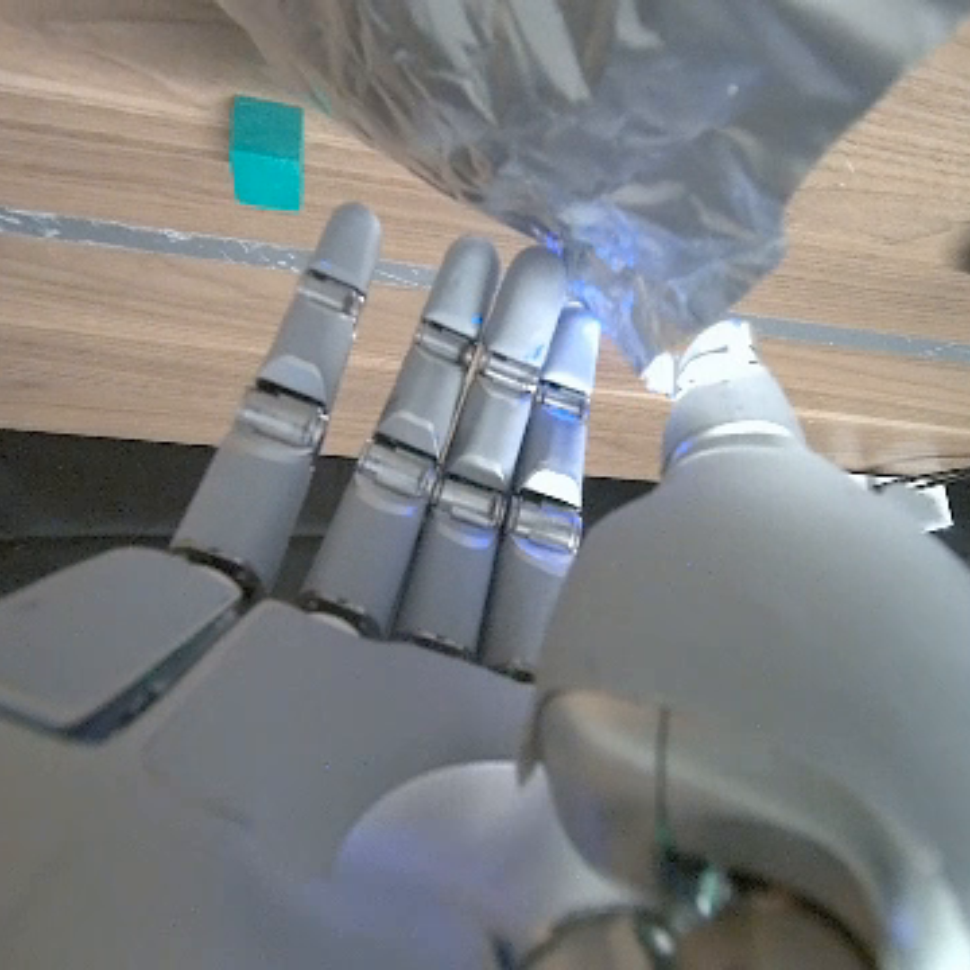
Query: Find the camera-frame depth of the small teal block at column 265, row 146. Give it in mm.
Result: 228mm
